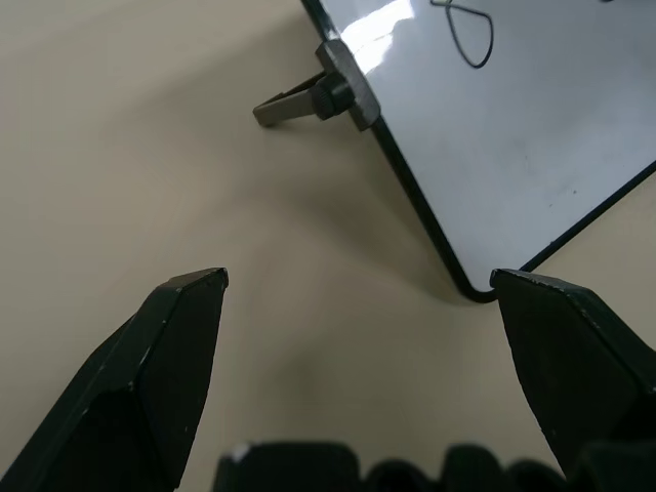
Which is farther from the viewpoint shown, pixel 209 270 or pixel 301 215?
pixel 301 215

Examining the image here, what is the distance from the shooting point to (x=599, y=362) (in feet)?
0.215

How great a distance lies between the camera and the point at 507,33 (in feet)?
0.524

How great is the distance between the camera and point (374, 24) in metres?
0.143

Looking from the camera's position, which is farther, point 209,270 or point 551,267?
point 551,267

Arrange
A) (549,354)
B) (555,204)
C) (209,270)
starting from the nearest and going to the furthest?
(549,354) → (209,270) → (555,204)

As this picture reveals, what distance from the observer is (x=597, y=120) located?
7.00 inches

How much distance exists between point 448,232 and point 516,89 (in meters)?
0.066

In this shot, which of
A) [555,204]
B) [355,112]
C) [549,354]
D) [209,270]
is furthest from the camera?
[555,204]

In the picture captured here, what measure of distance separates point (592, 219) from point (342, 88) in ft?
0.428

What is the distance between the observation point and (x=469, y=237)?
0.159m

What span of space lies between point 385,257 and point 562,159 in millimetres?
89

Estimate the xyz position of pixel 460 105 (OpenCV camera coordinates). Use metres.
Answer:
(0.051, -0.055, 0.155)

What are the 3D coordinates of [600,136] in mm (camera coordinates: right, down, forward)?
(122, -50, 179)

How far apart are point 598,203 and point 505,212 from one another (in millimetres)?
52

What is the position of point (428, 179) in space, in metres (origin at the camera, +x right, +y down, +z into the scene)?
(0.038, -0.026, 0.152)

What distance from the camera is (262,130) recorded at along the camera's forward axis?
0.169 m

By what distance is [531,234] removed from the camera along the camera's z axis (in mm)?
170

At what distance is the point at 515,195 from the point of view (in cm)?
16.6

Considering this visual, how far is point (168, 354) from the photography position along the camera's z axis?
2.67 inches

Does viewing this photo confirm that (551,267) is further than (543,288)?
Yes

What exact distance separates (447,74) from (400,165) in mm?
41
